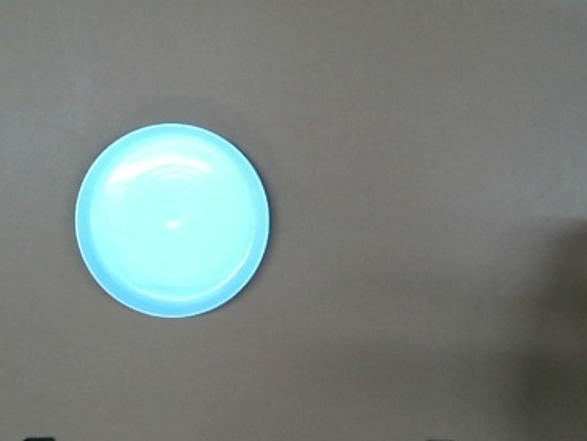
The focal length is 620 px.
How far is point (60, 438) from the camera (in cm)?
62.2
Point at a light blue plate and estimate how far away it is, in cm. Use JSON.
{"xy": [172, 214], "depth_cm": 60.6}
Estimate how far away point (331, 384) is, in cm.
62.3
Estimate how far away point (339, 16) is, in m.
0.60
